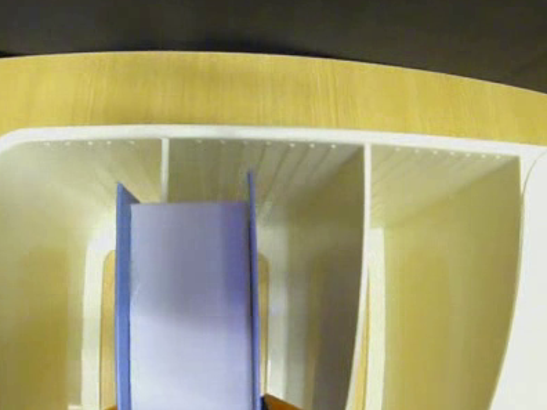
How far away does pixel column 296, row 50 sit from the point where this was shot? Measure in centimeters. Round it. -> 36 centimeters
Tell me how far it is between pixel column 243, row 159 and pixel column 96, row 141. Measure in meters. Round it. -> 0.06 meters
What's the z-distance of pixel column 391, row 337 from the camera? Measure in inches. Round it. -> 12 inches
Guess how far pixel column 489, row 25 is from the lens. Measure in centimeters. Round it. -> 30 centimeters
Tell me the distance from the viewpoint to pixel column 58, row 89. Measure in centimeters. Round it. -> 33 centimeters
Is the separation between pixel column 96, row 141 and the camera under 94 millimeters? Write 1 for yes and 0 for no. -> 0
